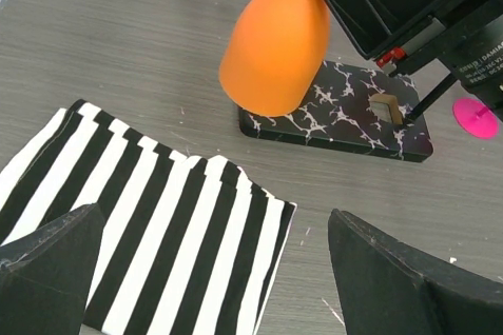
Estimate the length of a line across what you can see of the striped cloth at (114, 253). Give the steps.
Real span ≈ 20.1 cm
Edge pixels: (86, 324), (159, 143)
Apparent span = √((159 − 86)² + (324 − 143)²) = 195 px
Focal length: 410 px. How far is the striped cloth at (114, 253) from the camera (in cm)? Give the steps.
Depth = focal length × real span ÷ apparent span = 410 × 20.1 ÷ 195 = 42.3 cm
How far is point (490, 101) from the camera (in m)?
0.255
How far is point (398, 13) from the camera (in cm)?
25.2
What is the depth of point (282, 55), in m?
0.306
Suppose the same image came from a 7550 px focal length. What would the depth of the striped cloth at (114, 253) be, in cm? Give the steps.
Depth = focal length × real span ÷ apparent span = 7550 × 20.1 ÷ 195 = 778.2 cm
